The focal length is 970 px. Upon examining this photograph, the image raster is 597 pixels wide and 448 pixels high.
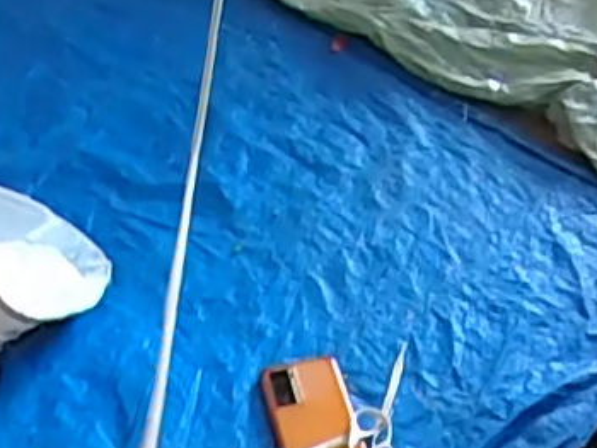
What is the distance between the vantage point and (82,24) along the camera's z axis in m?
1.401

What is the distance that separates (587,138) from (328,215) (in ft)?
1.076

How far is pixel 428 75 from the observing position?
50.11 inches

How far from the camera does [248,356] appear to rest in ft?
3.159

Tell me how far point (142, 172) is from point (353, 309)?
31.8cm

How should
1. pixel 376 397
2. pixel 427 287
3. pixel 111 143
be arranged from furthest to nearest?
pixel 111 143 > pixel 427 287 > pixel 376 397

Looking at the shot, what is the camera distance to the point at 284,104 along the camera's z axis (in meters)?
1.257

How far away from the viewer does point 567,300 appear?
1023 mm

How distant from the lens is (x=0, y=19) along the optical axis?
1.420 m

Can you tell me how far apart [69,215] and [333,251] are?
307 mm

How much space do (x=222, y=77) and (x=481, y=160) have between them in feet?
1.204

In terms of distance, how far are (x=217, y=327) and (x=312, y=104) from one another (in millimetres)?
385

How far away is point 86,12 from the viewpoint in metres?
1.419

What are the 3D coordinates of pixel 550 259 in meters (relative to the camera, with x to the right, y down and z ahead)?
(0.273, 0.039, 1.061)

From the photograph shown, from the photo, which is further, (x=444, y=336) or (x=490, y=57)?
(x=490, y=57)

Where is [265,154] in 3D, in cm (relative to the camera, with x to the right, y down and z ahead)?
(-4.1, -8.5, 117.6)

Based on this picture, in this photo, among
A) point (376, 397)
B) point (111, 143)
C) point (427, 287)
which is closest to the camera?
point (376, 397)

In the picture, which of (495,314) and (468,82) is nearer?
(495,314)

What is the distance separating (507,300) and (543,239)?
0.104 m

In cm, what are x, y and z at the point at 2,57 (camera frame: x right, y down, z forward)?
(-41.6, -23.5, 134.0)

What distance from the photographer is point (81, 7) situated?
142.2 cm

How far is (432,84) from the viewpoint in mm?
1267

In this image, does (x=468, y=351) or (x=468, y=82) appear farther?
(x=468, y=82)
